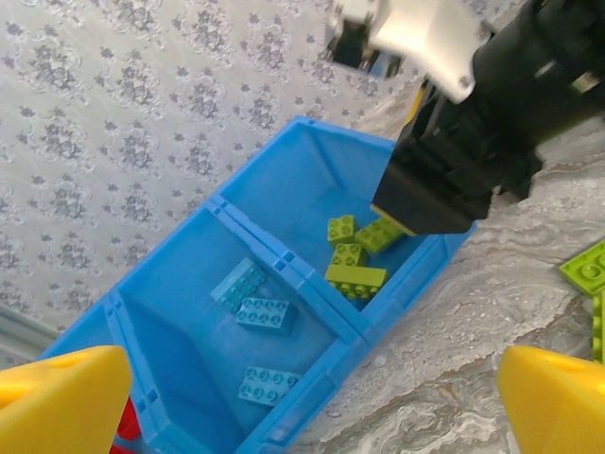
How far are the tips of the gripper jaws from the lime brick at [362, 283]? I need it in millimetres.
272 mm

Is the separation between the light blue brick at [247, 276] and the tool tip below 500 mm?
Yes

